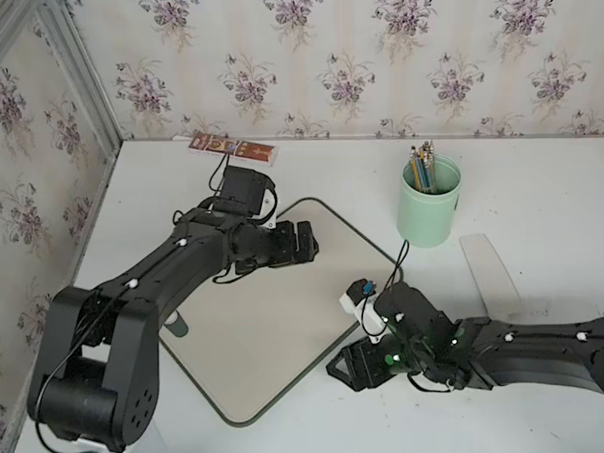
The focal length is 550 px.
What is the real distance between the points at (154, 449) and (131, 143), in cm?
82.5
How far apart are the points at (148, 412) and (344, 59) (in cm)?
81.3
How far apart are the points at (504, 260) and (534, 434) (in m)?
0.314
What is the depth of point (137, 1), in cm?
102.5
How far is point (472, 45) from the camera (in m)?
1.110
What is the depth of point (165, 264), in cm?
56.4
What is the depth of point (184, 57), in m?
1.115
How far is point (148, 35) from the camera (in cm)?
107.6
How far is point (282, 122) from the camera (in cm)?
123.9
